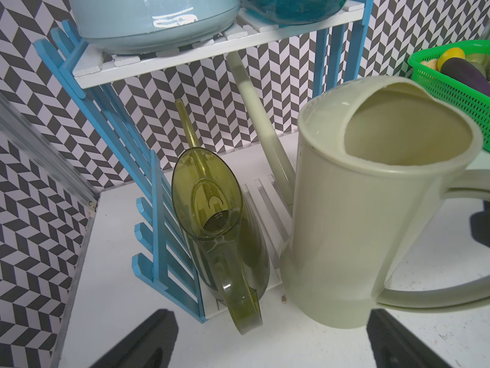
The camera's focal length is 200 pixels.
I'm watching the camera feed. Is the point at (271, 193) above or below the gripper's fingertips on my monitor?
above
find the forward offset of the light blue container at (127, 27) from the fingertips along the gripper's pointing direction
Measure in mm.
94mm
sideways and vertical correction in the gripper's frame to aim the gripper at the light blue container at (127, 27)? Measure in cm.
left: 7.9cm / up: 11.6cm
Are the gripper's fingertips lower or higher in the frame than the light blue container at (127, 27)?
lower
